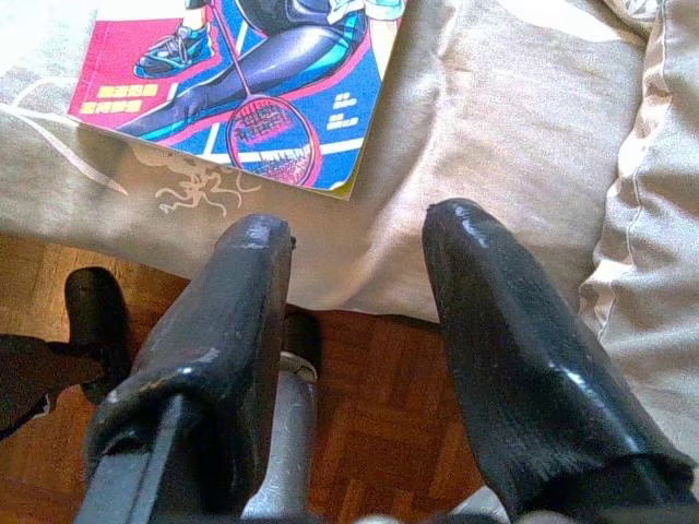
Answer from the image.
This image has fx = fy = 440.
### What is the range offset of pixel x=115, y=301 behind pixel x=334, y=206?
Approx. 48.5 cm

### How far does the camera sit from pixel x=375, y=90?
Approx. 21.6 cm

### What is the depth value of pixel x=63, y=115?
Approx. 23.3 cm

### What distance is pixel x=635, y=110 from the camera at?
Approx. 21.5 cm

